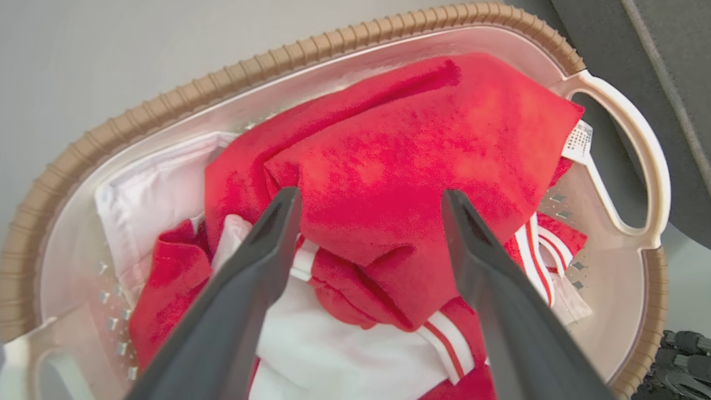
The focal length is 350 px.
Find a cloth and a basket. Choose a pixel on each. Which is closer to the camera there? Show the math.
Cloth: pixel (445, 124), depth ≈ 15.7 cm
Basket: pixel (61, 303), depth ≈ 12.4 cm
Compare the depths: 12.4 < 15.7
Closer: basket
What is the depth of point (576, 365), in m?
0.057
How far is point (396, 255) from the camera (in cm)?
15.1
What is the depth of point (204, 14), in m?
0.287
